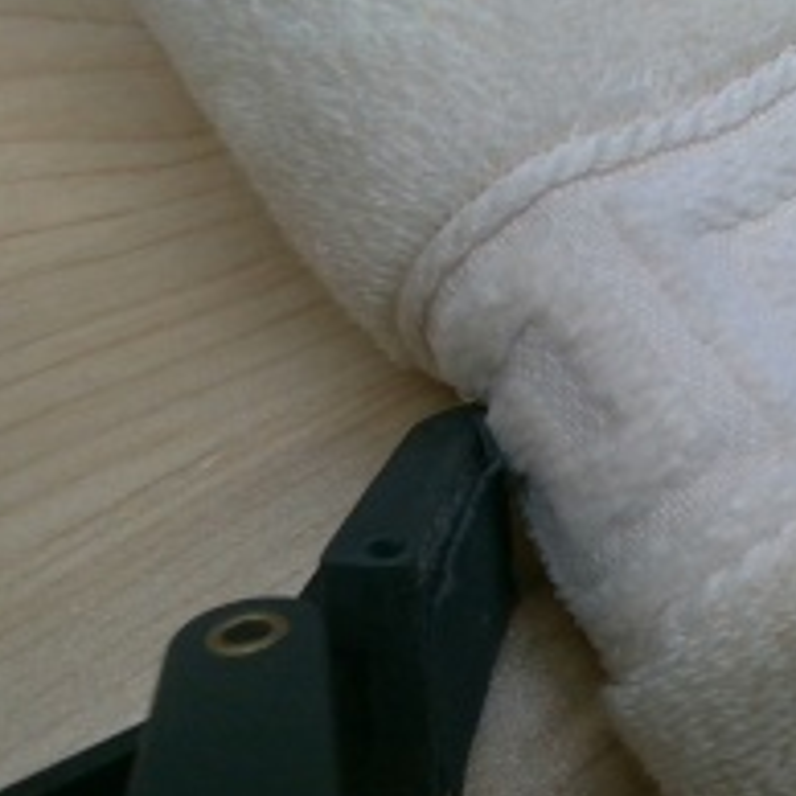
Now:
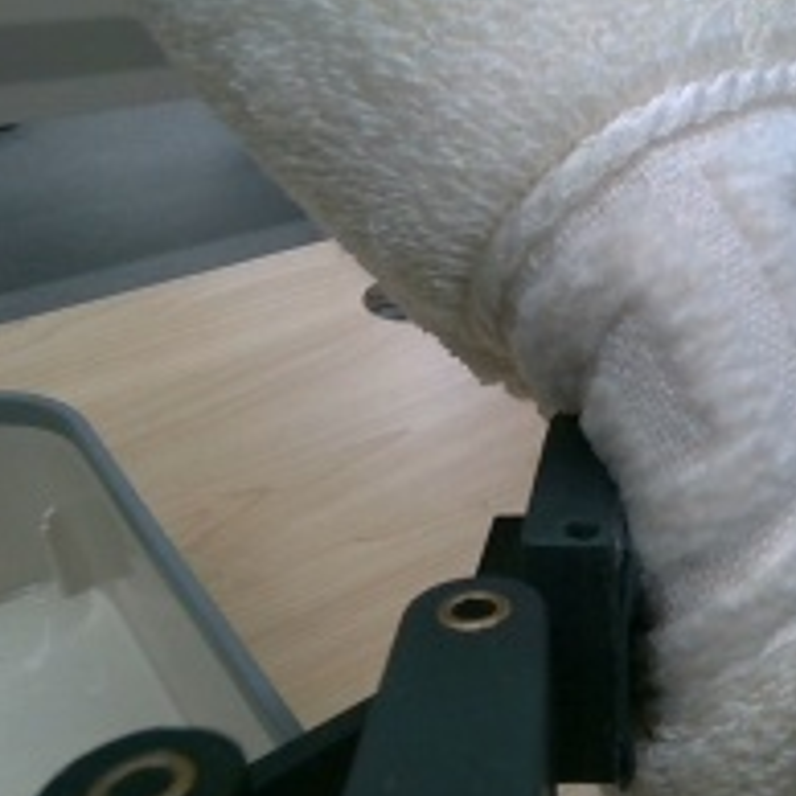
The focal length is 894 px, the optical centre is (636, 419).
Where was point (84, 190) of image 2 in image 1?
out of view
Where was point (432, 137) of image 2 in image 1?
moved
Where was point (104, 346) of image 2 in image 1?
out of view
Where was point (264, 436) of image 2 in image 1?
out of view
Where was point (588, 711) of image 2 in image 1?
on the gripper
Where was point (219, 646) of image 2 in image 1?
out of view
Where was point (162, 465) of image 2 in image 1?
out of view
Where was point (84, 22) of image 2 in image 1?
out of view
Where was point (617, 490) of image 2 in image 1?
on the gripper
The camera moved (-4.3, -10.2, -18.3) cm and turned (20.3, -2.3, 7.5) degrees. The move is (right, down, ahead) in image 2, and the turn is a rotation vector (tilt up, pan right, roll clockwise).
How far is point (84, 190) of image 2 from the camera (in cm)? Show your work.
In image 1: out of view, so can't triangulate
Depth by eye ≈ 166.4 cm
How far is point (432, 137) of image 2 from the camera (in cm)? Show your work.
In image 1: it moved, so can't triangulate
Depth by eye ≈ 8.5 cm
